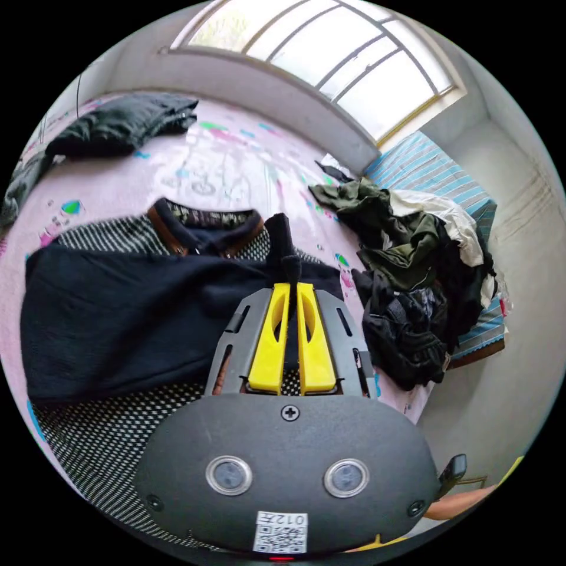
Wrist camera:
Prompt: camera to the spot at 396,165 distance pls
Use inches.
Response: Close to 52.0 in.

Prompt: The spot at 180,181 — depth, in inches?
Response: The spot at 180,181 sits about 12.6 in away.

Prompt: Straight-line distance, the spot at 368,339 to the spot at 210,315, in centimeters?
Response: That's roughly 43.1 cm.

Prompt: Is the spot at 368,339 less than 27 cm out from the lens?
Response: no

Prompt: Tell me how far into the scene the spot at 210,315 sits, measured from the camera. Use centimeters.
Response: Roughly 21.4 cm.

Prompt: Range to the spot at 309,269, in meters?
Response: The camera is 0.360 m from the spot at 309,269.

